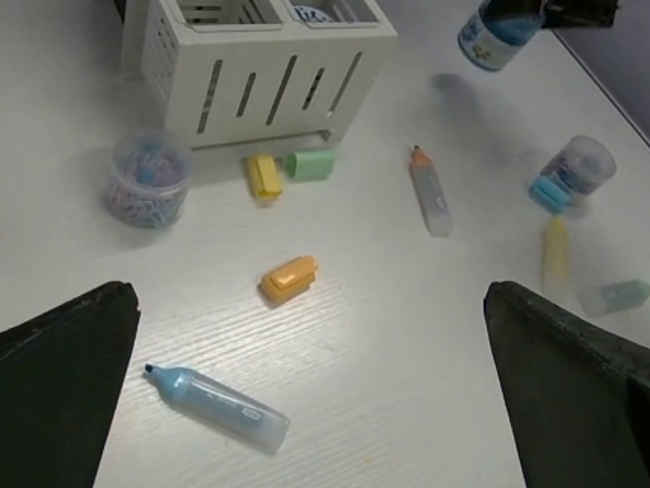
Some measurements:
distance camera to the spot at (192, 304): 43.4 centimeters
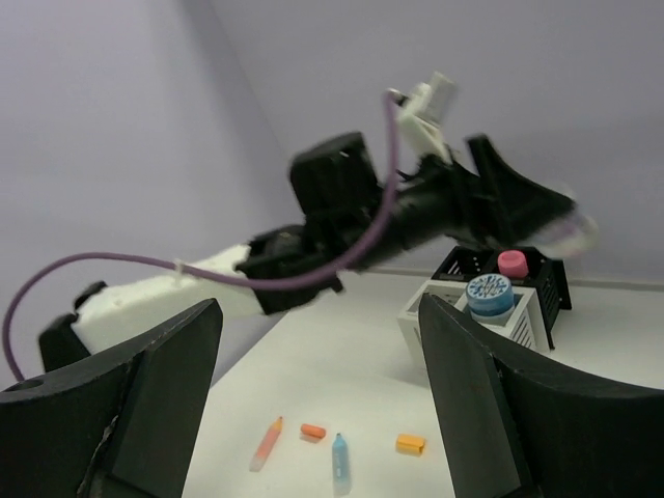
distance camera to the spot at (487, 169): 32.4 centimeters
